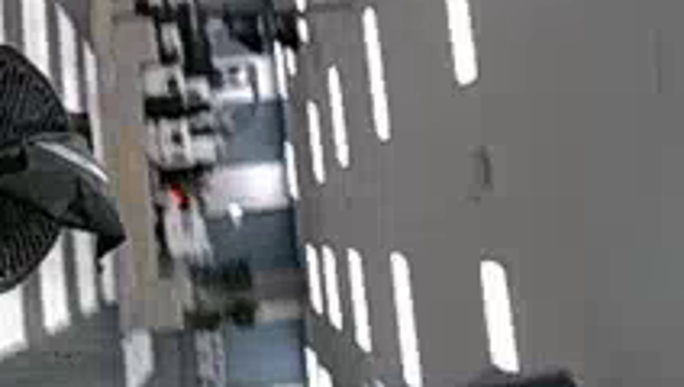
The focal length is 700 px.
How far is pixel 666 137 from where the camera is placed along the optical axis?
259.2cm

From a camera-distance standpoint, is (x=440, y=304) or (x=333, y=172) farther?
(x=333, y=172)

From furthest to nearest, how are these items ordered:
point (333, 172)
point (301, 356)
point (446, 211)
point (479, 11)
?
point (301, 356) > point (333, 172) > point (446, 211) > point (479, 11)

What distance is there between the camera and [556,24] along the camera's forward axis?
10.637ft

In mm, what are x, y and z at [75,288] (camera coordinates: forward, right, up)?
(4609, -1800, -642)

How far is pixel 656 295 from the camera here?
9.087 feet

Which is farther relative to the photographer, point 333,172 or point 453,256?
point 333,172

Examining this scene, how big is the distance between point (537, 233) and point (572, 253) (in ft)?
1.20

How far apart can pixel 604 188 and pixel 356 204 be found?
5101mm

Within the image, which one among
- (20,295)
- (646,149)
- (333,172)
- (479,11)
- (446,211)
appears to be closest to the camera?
(646,149)

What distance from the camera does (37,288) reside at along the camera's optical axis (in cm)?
368.6

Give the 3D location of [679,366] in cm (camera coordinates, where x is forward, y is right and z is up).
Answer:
(269.4, 123.7, -63.5)

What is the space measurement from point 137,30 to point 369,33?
2356 mm

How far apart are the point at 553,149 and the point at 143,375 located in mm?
5096

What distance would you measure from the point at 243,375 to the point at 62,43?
861.0 cm

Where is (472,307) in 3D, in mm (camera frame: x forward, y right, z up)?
(4785, 860, -762)

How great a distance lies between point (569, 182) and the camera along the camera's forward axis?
10.873 feet

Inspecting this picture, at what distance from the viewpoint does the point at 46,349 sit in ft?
12.34

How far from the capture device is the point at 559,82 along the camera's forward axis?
10.783 ft

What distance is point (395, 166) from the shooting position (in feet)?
20.55

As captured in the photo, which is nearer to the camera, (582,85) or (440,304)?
(582,85)

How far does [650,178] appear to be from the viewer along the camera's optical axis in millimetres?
2721

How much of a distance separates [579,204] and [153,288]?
4.71 m
